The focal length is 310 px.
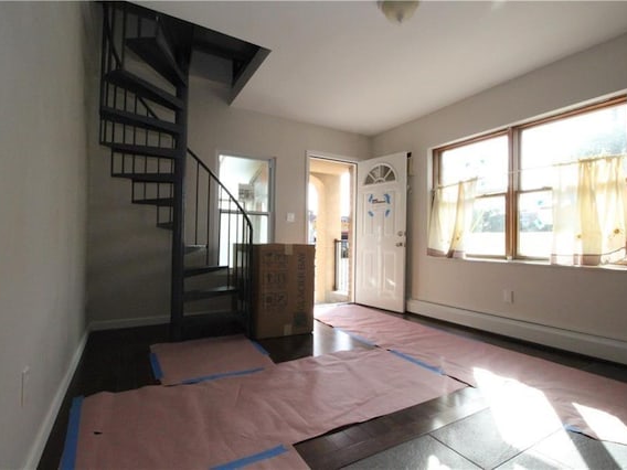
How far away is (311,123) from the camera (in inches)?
176

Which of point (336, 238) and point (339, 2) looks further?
point (336, 238)

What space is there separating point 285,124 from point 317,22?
1959mm

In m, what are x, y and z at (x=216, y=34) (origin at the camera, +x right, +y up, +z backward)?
(-0.93, 1.92, -2.93)

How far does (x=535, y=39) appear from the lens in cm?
256

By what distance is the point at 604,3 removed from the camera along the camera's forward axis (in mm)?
2183

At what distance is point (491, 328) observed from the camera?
3.28 m

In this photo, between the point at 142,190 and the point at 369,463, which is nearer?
the point at 369,463

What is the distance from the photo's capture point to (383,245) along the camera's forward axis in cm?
449

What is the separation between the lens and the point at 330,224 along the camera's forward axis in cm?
664

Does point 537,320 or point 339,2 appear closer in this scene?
point 339,2

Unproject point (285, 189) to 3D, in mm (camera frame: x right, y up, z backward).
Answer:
(-392, 639, -4255)

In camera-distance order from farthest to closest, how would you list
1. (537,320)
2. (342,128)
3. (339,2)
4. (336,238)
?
(336,238)
(342,128)
(537,320)
(339,2)

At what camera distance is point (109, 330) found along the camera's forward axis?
10.4 feet

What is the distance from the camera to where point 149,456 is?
1.37 m

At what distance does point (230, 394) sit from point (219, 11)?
2.71m

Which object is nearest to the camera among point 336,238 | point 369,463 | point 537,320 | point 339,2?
point 369,463

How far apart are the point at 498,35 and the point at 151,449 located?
143 inches

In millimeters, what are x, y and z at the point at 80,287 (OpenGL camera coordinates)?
(-2006, -450, -2631)

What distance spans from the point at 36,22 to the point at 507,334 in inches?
164

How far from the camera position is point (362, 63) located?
2.91 m

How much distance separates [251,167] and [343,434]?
3388 millimetres

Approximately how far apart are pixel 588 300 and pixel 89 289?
473 cm
